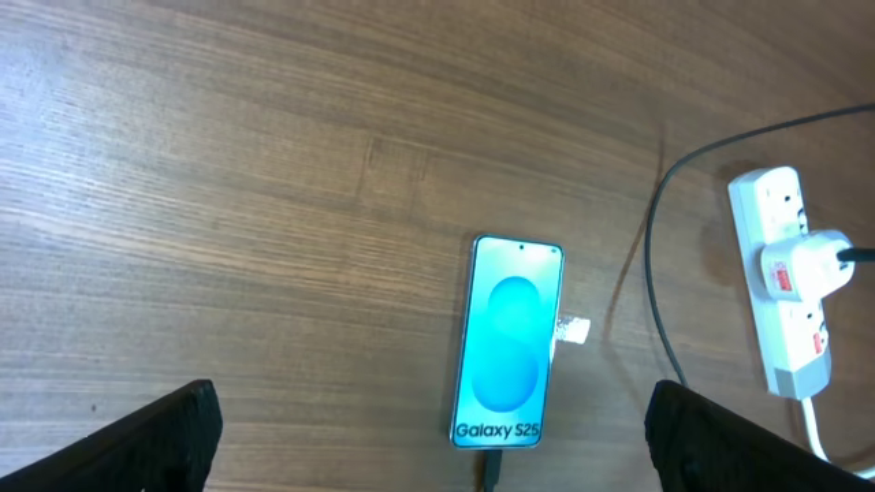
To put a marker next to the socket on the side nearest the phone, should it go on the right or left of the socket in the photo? left
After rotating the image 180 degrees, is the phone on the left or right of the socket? right
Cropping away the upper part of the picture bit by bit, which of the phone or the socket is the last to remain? the phone
